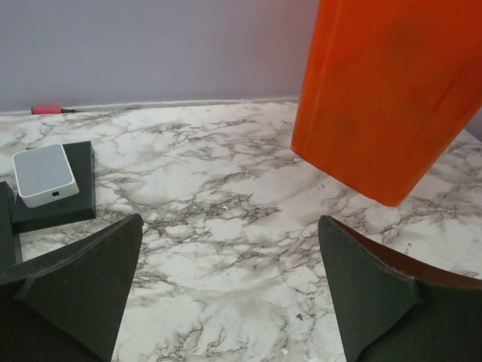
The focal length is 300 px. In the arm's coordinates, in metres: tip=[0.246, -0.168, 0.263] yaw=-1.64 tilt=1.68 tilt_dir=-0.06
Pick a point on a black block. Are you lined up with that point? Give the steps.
Black block: pixel (79, 200)
Where the gripper would land, going straight down: below the picture
Offset right in the picture ≈ -0.209 m
Offset up in the picture ≈ 0.199 m
Picture right, in the arm's axes = (cos(yaw), sin(yaw)) = (cos(-1.64), sin(-1.64)) = (-0.069, -0.998)
Picture up, in the arm's axes = (-sin(yaw), cos(yaw)) = (0.998, -0.069)
Move = offset right · picture right + offset up · picture up = -0.209 · (-0.069, -0.998) + 0.199 · (0.998, -0.069) = (0.213, 0.195) m
Goal = tip + move = (0.246, -0.168) + (0.213, 0.195) = (0.459, 0.027) m
Length of the move = √(0.213² + 0.195²) = 0.289 m
Lined up (within 0.02 m)? 0.289 ≥ 0.02, so no
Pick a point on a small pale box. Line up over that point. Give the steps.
Small pale box: pixel (44, 175)
Where the gripper would land, going straight down: below the picture
Offset right in the picture ≈ -0.261 m
Offset up in the picture ≈ 0.220 m
Picture right, in the arm's axes = (cos(yaw), sin(yaw)) = (cos(-1.64), sin(-1.64)) = (-0.069, -0.998)
Picture up, in the arm's axes = (-sin(yaw), cos(yaw)) = (0.998, -0.069)
Move = offset right · picture right + offset up · picture up = -0.261 · (-0.069, -0.998) + 0.220 · (0.998, -0.069) = (0.238, 0.245) m
Goal = tip + move = (0.246, -0.168) + (0.238, 0.245) = (0.484, 0.077) m
Length of the move = √(0.238² + 0.245²) = 0.342 m
Lined up before the move (within 0.02 m)? 0.342 ≥ 0.02, so no
